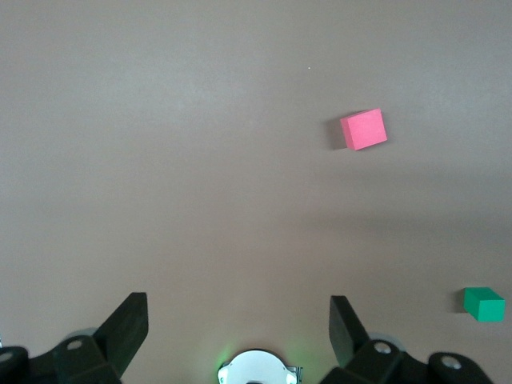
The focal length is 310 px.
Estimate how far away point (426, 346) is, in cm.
71.0
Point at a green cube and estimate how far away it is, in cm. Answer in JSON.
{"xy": [484, 303], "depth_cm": 63.0}
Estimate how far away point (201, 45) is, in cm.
59.1
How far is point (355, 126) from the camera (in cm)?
55.3
